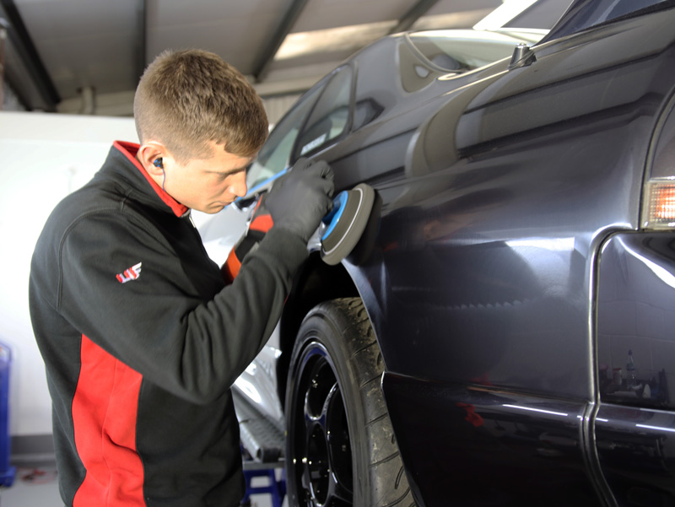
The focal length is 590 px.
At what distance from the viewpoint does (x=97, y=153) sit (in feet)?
12.2

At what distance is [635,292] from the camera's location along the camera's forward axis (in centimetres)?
74

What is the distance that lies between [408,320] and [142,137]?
632 millimetres

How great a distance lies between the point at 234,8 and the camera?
7.28 metres

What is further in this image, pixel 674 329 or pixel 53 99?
pixel 53 99

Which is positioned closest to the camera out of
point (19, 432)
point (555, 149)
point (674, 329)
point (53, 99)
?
point (674, 329)

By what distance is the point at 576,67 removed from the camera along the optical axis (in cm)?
89

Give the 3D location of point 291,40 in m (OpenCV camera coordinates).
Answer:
(-0.70, -3.25, 8.95)

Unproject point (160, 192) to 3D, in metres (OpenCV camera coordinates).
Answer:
(-0.36, -0.12, 1.19)

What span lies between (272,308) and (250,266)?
3.4 inches

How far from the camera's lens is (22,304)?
3.63m

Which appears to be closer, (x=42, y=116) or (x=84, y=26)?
(x=42, y=116)

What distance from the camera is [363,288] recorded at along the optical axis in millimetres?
1234

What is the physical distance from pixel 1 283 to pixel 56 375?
2.88 meters

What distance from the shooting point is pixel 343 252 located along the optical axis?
3.94ft

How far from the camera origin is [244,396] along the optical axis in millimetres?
2541

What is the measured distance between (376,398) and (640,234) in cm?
67

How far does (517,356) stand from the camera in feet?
2.87

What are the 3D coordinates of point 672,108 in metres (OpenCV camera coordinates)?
(0.42, -0.18, 0.73)

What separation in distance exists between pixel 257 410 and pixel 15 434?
2.07 m

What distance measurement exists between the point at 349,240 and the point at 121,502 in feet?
2.24

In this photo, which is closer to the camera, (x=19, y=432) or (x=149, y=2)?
(x=19, y=432)

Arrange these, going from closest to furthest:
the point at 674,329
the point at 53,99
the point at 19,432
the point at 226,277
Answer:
the point at 674,329
the point at 226,277
the point at 19,432
the point at 53,99
